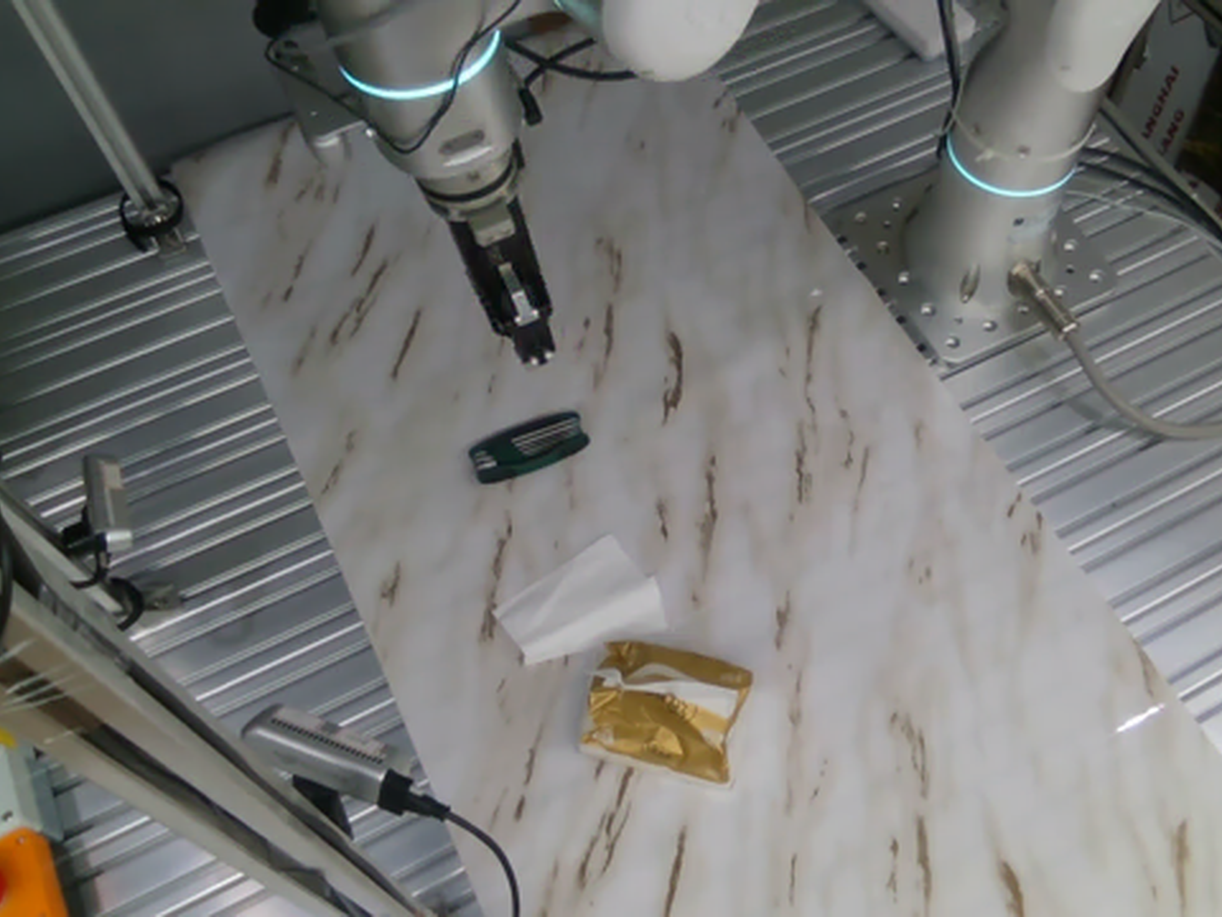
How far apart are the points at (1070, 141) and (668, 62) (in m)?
0.53
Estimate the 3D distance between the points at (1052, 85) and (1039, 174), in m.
0.11
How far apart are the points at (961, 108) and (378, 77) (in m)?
0.57
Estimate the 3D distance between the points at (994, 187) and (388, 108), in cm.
59.2
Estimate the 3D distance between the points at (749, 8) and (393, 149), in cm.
24.9
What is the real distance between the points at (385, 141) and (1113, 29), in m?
0.57
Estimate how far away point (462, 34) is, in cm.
68.0
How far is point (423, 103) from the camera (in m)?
0.70
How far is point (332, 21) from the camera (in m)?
0.66
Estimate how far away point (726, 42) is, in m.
0.66
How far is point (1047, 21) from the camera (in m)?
0.91
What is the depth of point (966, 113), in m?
1.06
